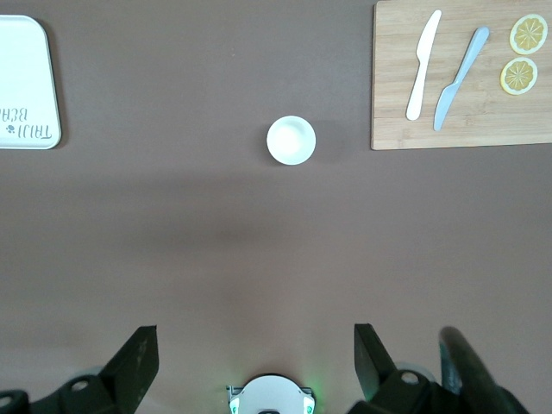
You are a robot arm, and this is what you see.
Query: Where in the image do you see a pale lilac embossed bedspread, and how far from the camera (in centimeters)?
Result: Not in view.
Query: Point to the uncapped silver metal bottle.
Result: Not in view.
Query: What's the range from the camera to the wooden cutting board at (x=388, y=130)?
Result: 58.8 cm.
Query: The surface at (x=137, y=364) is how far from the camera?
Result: 12.7 cm.
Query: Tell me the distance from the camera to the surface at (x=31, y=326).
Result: 71.5 cm.
